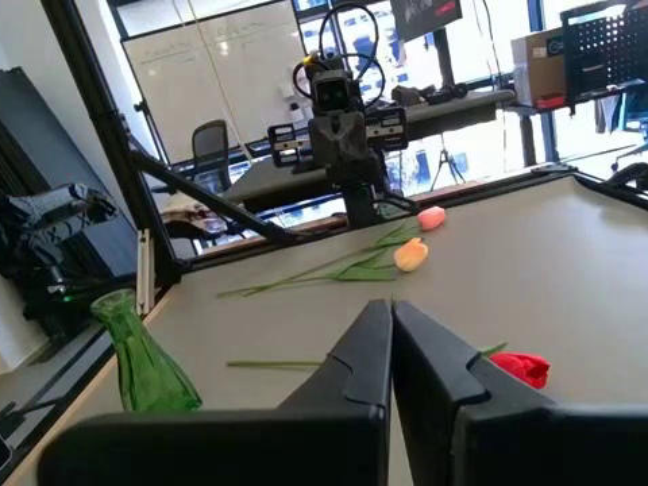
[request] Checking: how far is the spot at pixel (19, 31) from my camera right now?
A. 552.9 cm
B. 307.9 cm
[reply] B.
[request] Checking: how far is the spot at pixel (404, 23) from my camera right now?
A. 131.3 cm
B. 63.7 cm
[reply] A.
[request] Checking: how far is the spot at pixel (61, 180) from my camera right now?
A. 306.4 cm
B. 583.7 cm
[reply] A.
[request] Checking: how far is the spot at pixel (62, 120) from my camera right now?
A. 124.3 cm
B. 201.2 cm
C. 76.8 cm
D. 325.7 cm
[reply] D.
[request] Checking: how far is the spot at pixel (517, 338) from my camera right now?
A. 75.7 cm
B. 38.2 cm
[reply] B.
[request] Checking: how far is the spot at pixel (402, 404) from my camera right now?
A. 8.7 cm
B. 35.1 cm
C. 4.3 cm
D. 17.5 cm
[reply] A.
